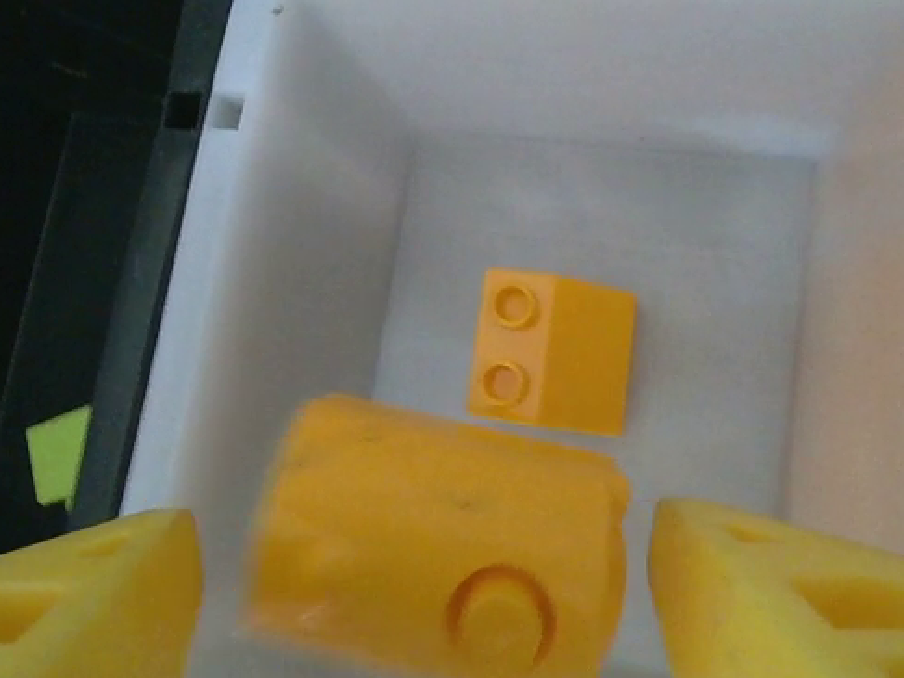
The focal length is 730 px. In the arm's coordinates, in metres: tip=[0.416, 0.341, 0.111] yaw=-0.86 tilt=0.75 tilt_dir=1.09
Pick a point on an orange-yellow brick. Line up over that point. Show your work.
Orange-yellow brick: pixel (552, 361)
Where the gripper would land: (424, 539)
Offset right in the image ≈ 0.009 m
Offset up in the image ≈ 0.028 m
Image right, in the arm's axes = (cos(yaw), sin(yaw)) = (cos(-0.86), sin(-0.86)) = (0.652, -0.758)
Image up, in the arm's axes = (-sin(yaw), cos(yaw)) = (0.758, 0.652)
Move = offset right × image right + offset up × image up = 0.009 × (0.652, -0.758) + 0.028 × (0.758, 0.652) = (0.027, 0.011) m
Target = tip + move = (0.416, 0.341) + (0.027, 0.011) = (0.443, 0.352) m
Length of the move = √(0.027² + 0.011²) = 0.029 m
Lined up before the move (within 0.02 m)? 0.029 ≥ 0.02, so no
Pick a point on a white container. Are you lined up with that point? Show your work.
White container: pixel (734, 123)
Where the gripper would land: (424, 539)
Offset right in the image ≈ 0.050 m
Offset up in the image ≈ 0.077 m
Image right, in the arm's axes = (cos(yaw), sin(yaw)) = (cos(-0.86), sin(-0.86)) = (0.652, -0.758)
Image up, in the arm's axes = (-sin(yaw), cos(yaw)) = (0.758, 0.652)
Move = offset right × image right + offset up × image up = 0.050 × (0.652, -0.758) + 0.077 × (0.758, 0.652) = (0.091, 0.012) m
Target = tip + move = (0.416, 0.341) + (0.091, 0.012) = (0.507, 0.353) m
Length of the move = √(0.091² + 0.012²) = 0.092 m
Lined up (within 0.02 m)? 0.092 ≥ 0.02, so no
